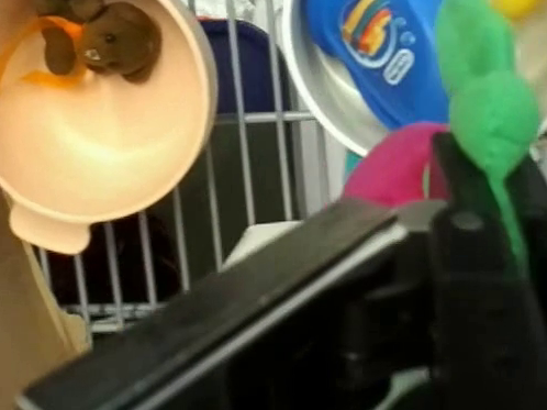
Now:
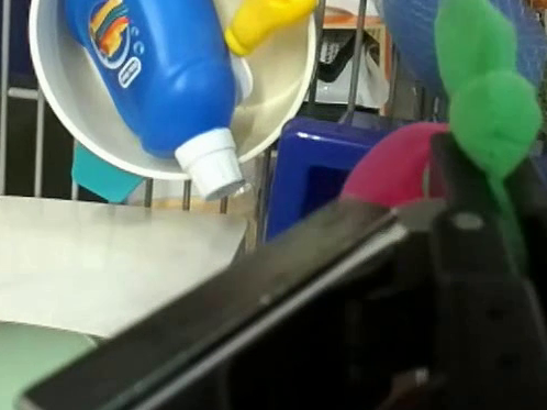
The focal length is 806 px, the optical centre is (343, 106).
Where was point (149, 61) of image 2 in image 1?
[422, 49]
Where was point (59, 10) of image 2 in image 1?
[302, 21]
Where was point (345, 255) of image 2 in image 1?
on the gripper
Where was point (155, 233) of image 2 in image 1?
hidden
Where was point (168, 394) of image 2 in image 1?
on the gripper
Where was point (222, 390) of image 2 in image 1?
on the gripper
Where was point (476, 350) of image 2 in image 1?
on the gripper
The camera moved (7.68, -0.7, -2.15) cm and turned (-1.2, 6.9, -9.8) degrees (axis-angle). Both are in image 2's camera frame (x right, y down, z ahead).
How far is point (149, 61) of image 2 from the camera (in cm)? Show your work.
Match in image 1: (422, 49)
Lens distortion: small
Without the rotation = (422, 49) rotated by (1.2, -6.9, 9.8) degrees = (335, 38)
Parallax in x = 335 - 149 = 186 px
Pixels from centre = 335 - 343 = -8 px
Depth = (focal length * move right - pixels from centre * move ahead) / parallax = (806 * 7.68 - (-8) * (-2.15)) / 186 = (6190.08 - 17.2) / 186 = 6172.88 / 186 = 33.2 cm
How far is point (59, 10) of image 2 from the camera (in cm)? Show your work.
Match in image 1: (302, 21)
Lens distortion: small
Without the rotation = (302, 21) rotated by (1.2, -6.9, 9.8) degrees = (221, -11)
Parallax in x = 221 - 59 = 162 px
Pixels from centre = 221 - 343 = -122 px
Depth = (focal length * move right - pixels from centre * move ahead) / parallax = (806 * 7.68 - (-122) * (-2.15)) / 162 = (6190.08 - 262.3) / 162 = 5927.78 / 162 = 36.6 cm
